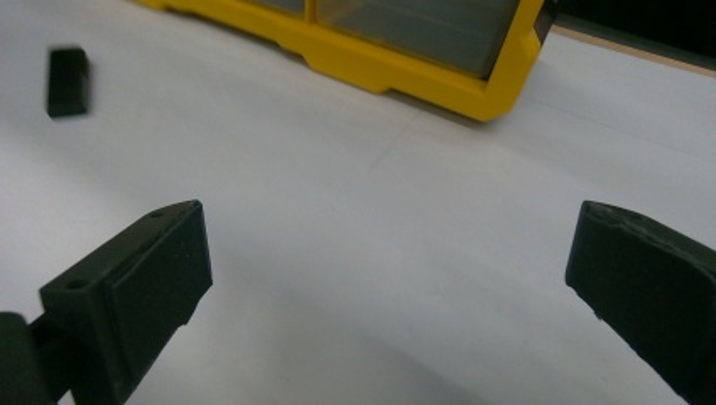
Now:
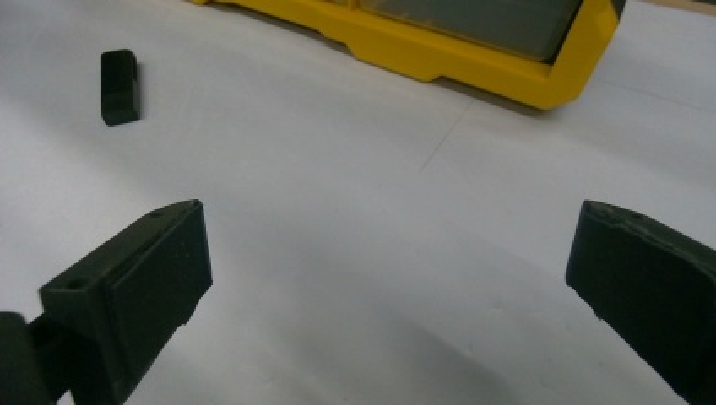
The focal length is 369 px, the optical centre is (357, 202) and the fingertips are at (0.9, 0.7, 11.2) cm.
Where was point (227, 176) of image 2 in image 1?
[179, 174]
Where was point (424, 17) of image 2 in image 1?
[376, 34]
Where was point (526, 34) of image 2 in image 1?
[465, 53]
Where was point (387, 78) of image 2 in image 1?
[341, 89]
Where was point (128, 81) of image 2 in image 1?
[77, 77]
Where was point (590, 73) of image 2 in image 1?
[519, 89]
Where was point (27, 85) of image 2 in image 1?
out of view
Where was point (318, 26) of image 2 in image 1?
[276, 37]
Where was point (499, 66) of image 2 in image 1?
[441, 80]
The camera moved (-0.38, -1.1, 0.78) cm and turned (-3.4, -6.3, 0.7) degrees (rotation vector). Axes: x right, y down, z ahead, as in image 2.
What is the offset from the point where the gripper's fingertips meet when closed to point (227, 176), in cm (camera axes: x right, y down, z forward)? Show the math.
In image 1: (179, 174)
Lens distortion: small
Without the rotation = (179, 174) rotated by (3.4, 6.3, -0.7) degrees = (225, 155)
Disparity in y = 155 − 176 = -21 px
Pixels from centre = 155 − 202 = -47 px
Depth = (focal length × move down − pixels from centre × move ahead) ÷ disparity = (369 × (-1.1) − (-47) × 0.78) ÷ (-21) = (-405.9 − (-36.66)) ÷ (-21) = -369.24 ÷ (-21) = 17.6 cm
Right of the camera = (x − centre x) × depth ÷ focal length = (227 − 357) × 17.6 ÷ 369 = -6.2 cm
Down from the camera = (y − centre y) × depth ÷ focal length = (176 − 202) × 17.6 ÷ 369 = -1.2 cm
Offset = (right, down, depth) − fingertips = (-6.2, -1.2, 17.6) − (0.9, 0.7, 11.2) = (-7.1, -1.9, 6.4) cm
Between the fingers? no
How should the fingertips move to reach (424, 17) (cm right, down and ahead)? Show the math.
In image 1: (376, 34)
Lens distortion: small
Without the rotation = (376, 34) rotated by (3.4, 6.3, -0.7) degrees = (416, 4)
Disparity in y = 4 − 17 = -13 px
Pixels from centre = 4 − 202 = -198 px
Depth = (focal length × move down − pixels from centre × move ahead) ÷ disparity = (369 × (-1.1) − (-198) × 0.78) ÷ (-13) = (-405.9 − (-154.44)) ÷ (-13) = -251.46 ÷ (-13) = 19.3 cm
Right of the camera = (x − centre x) × depth ÷ focal length = (424 − 357) × 19.3 ÷ 369 = 3.5 cm
Down from the camera = (y − centre y) × depth ÷ focal length = (17 − 202) × 19.3 ÷ 369 = -9.7 cm
Offset = (right, down, depth) − fingertips = (3.5, -9.7, 19.3) − (0.9, 0.7, 11.2) = (2.6, -10.4, 8.1) cm
Between the fingers? no
